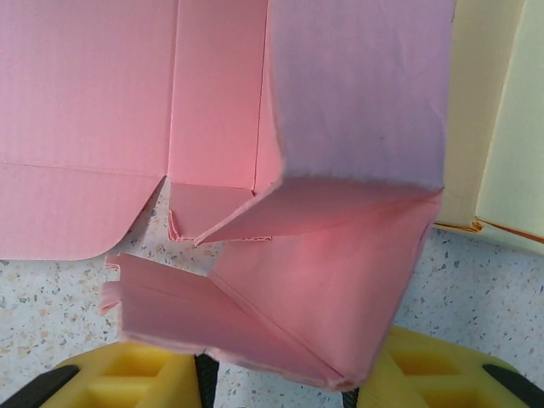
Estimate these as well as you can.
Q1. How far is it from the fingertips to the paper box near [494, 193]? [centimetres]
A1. Roughly 11.2 centimeters

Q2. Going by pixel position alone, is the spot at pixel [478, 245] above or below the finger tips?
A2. Above

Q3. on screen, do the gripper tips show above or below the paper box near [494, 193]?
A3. Below

